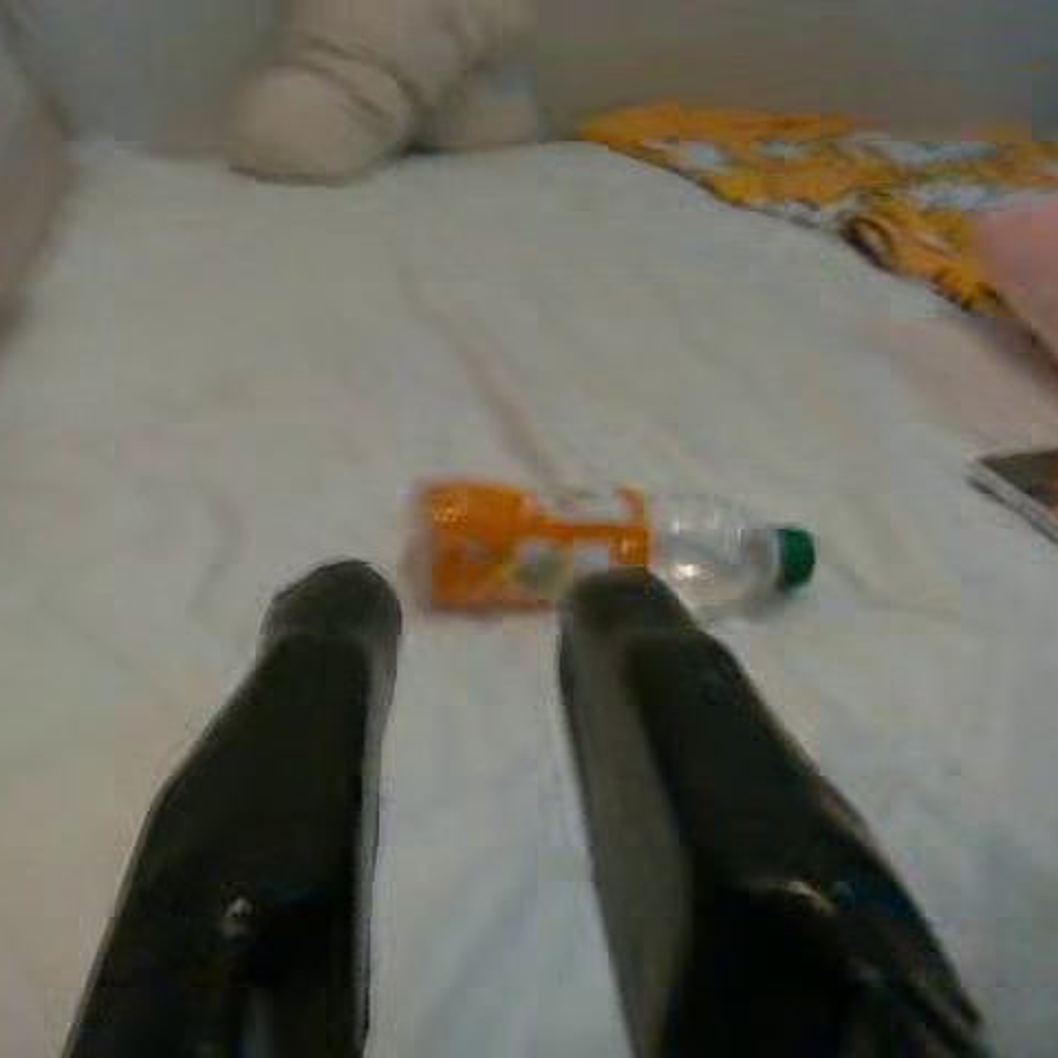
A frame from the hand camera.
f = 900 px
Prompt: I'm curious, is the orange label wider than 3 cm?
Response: yes

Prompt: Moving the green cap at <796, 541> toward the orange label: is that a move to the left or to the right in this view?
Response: left

